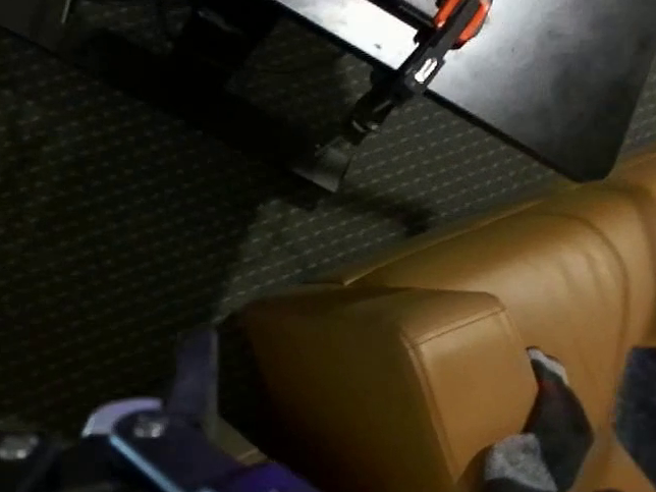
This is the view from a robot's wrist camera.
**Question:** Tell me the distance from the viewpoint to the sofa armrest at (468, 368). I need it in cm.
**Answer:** about 63.8 cm

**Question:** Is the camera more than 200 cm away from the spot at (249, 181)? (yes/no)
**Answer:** no

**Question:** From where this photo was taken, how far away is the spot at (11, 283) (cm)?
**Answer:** about 118.5 cm

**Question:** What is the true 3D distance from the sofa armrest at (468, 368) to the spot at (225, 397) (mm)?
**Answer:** about 723 mm

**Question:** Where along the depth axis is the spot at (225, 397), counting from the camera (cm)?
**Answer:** about 127.8 cm

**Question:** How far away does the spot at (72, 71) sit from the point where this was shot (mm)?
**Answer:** about 1230 mm

